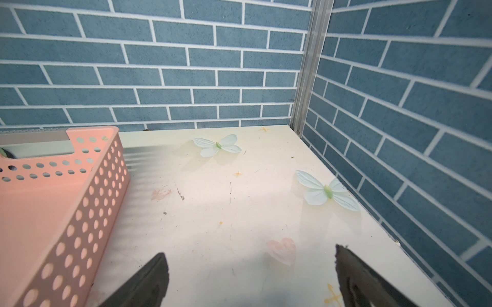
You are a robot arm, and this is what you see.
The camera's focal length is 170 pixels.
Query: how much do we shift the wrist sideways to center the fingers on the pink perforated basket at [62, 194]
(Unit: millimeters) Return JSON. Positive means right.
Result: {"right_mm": -277}
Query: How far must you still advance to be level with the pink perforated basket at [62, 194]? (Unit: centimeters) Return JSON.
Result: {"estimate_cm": 14.1}
